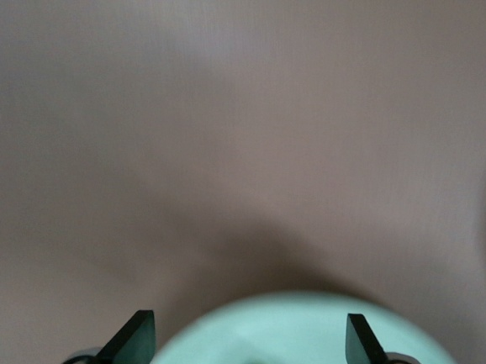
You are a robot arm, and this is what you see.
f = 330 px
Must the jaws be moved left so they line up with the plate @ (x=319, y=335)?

Nope

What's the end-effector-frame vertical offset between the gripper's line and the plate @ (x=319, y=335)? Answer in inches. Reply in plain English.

In the wrist camera image, the vertical offset of the plate @ (x=319, y=335) from the gripper's pointing line is 0.5 inches down.

